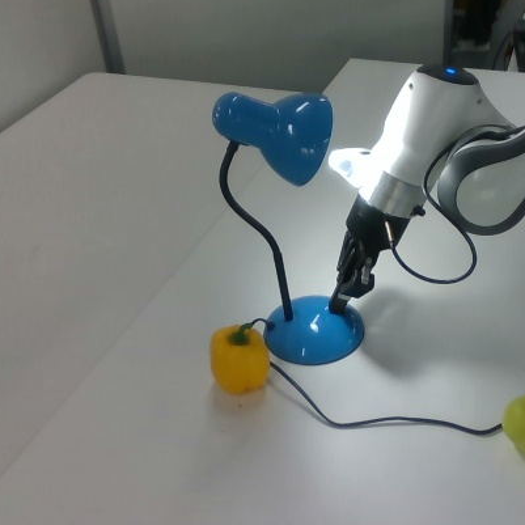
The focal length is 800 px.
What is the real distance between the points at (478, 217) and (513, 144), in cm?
8.4
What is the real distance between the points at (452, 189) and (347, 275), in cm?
23.9
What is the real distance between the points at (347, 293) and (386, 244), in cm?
9.2
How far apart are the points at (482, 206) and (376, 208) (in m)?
0.172
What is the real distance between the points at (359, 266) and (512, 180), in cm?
25.1
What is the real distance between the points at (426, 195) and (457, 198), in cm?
12.0
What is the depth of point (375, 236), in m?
0.987
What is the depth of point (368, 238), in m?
0.989
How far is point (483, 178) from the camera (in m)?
0.833
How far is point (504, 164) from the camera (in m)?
0.830
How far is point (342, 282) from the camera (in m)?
1.049
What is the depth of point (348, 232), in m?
1.003
